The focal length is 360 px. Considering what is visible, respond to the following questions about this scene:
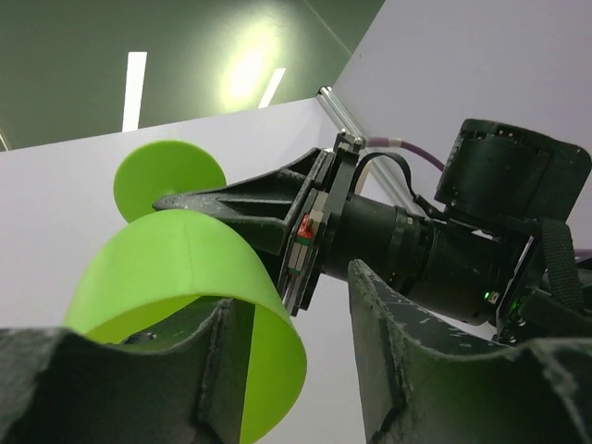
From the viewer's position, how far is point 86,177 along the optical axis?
21.82 inches

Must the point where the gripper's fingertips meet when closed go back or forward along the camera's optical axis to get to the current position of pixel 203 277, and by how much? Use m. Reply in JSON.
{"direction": "back", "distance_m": 0.033}

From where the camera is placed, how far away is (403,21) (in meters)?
0.709

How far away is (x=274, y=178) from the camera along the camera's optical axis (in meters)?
0.228

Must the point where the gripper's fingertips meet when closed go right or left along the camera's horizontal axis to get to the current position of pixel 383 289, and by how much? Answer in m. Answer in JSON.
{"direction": "right", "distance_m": 0.024}

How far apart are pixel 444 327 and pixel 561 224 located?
154mm

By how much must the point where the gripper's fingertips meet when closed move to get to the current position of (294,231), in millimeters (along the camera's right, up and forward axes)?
(-4, 14, 42)

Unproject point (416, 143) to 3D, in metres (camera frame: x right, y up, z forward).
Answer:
(0.246, 0.167, 0.767)

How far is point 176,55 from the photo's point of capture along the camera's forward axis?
6.165 feet

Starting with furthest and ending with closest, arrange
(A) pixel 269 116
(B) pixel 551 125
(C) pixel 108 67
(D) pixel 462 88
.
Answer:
(C) pixel 108 67 → (A) pixel 269 116 → (D) pixel 462 88 → (B) pixel 551 125

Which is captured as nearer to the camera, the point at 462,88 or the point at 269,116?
the point at 462,88

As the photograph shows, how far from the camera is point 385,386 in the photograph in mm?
86

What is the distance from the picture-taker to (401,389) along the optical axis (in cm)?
7.2

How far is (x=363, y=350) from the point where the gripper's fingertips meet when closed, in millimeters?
45

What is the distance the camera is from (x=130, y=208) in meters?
0.234

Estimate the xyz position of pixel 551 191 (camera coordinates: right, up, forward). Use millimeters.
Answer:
(134, 16, 191)

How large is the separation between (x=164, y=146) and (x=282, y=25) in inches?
91.32

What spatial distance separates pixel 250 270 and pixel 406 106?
72.0 centimetres

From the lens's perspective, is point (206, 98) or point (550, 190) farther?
point (206, 98)

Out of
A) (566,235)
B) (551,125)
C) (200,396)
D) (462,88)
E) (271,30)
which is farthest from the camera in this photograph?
(271,30)

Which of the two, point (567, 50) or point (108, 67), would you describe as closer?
point (567, 50)

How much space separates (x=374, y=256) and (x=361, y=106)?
71.0cm

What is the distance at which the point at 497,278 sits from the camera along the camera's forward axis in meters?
0.206

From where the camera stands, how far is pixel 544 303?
0.173m

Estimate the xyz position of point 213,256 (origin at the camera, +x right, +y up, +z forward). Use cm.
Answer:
(-3.2, -1.2, 13.1)

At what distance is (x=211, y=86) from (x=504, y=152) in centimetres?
191.4

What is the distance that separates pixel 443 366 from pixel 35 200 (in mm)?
604
